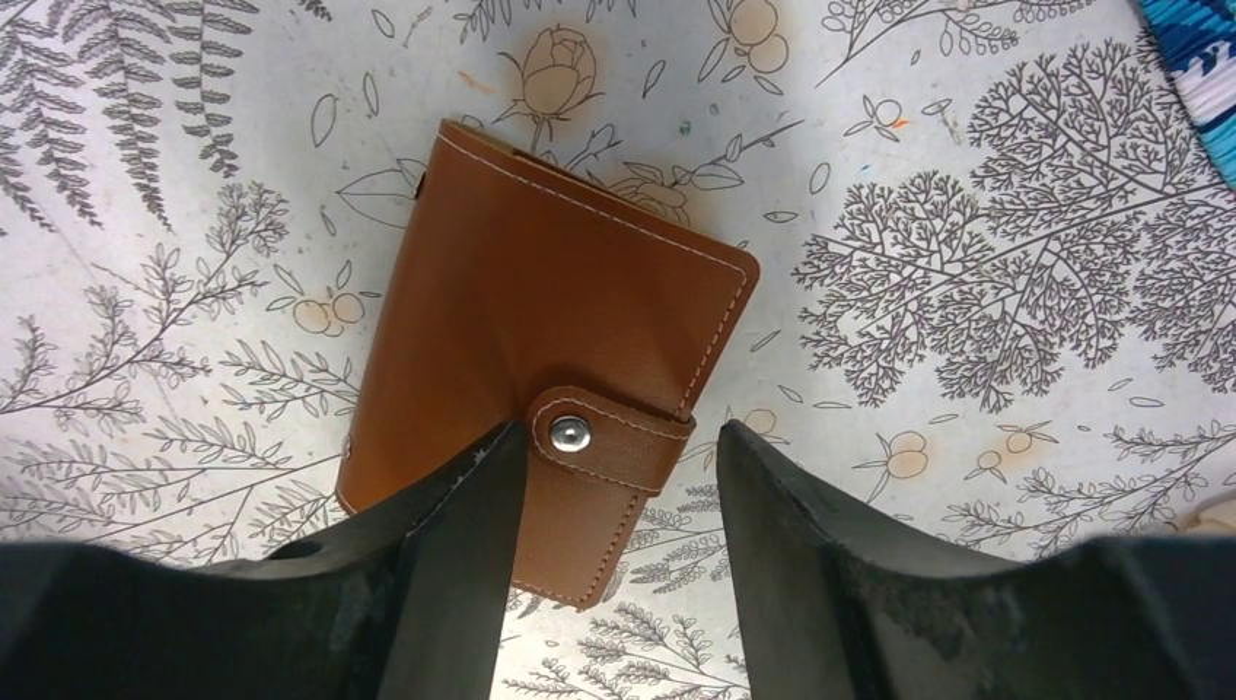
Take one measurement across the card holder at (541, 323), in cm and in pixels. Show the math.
Real size ≈ 7.7 cm
Opposite edges: (382, 307), (685, 443)
Apparent size = √((685 - 382)² + (443 - 307)²) = 332 px
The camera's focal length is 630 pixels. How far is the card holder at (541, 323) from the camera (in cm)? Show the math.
Depth = focal length · real size / apparent size = 630 · 7.7 / 332 = 14.6 cm
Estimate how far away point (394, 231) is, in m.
0.15
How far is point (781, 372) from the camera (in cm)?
16.6
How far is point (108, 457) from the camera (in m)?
0.18
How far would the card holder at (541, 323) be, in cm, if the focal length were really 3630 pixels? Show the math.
Depth = focal length · real size / apparent size = 3630 · 7.7 / 332 = 84.2 cm
